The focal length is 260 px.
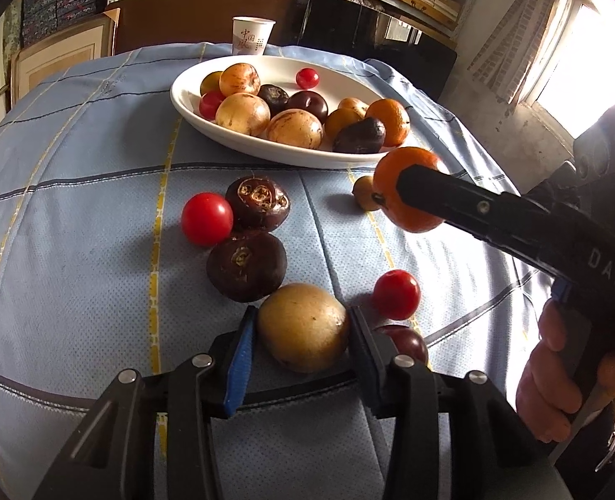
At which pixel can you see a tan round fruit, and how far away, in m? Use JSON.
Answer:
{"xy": [301, 329], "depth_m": 0.104}

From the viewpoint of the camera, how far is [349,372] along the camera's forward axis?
12.8 centimetres

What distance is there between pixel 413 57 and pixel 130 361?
1.61m

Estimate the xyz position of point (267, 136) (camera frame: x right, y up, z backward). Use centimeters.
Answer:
(-3.1, 9.0, -18.6)

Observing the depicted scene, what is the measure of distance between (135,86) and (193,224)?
0.29 m

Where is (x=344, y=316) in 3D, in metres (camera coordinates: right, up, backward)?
(0.017, -0.031, -0.114)

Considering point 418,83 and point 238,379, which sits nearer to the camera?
point 238,379

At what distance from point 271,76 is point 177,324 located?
330 mm

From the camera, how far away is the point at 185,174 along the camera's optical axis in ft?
0.56

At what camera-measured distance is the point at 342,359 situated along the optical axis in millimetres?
132

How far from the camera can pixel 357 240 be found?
0.18m

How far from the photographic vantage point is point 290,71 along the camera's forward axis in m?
0.30

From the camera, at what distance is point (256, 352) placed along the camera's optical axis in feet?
0.40

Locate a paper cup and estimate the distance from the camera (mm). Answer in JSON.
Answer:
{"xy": [252, 35], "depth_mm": 298}

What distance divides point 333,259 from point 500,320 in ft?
0.56

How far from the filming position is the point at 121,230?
134 millimetres

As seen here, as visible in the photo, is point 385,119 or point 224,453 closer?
point 224,453

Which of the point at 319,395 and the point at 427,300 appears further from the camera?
the point at 427,300

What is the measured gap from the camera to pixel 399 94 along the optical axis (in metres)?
0.39

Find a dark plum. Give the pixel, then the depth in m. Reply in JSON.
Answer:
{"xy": [405, 342], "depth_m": 0.116}
